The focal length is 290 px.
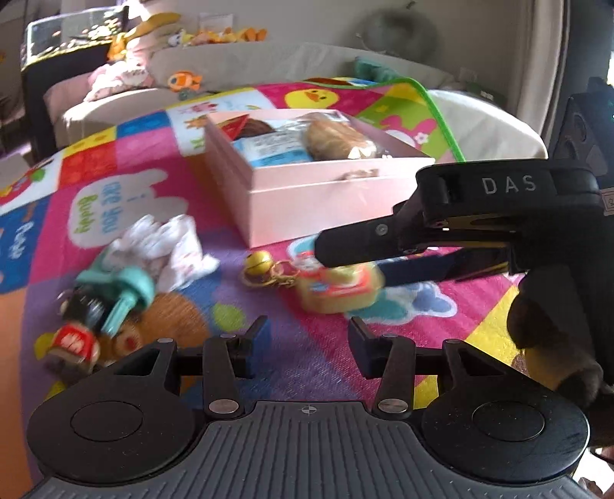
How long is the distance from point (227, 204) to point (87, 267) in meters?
0.142

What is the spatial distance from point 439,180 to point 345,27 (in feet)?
4.610

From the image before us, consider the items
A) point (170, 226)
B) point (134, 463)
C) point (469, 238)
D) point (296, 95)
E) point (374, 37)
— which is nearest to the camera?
point (134, 463)

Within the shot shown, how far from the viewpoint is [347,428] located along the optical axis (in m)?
0.053

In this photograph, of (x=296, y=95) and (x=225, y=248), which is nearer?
(x=225, y=248)

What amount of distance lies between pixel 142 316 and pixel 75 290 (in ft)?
0.162

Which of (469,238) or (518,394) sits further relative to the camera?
(469,238)

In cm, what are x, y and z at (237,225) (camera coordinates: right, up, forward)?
(-6.0, 2.4, 23.9)

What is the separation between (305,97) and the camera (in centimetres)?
53.2

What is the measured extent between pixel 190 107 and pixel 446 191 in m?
0.514

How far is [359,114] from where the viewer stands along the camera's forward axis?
0.479 metres

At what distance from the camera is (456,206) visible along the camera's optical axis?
0.264 ft

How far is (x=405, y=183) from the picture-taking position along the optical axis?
265 mm

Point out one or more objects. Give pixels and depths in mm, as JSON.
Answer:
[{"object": "play mat", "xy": [92, 215], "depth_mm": 233}, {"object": "pink box", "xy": [307, 192], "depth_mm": 217}]

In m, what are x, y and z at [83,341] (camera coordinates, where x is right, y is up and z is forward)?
(-0.121, -0.048, 0.114)

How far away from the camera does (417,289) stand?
21.1cm

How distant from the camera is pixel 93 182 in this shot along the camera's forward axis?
282 millimetres

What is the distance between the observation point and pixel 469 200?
7.9 centimetres
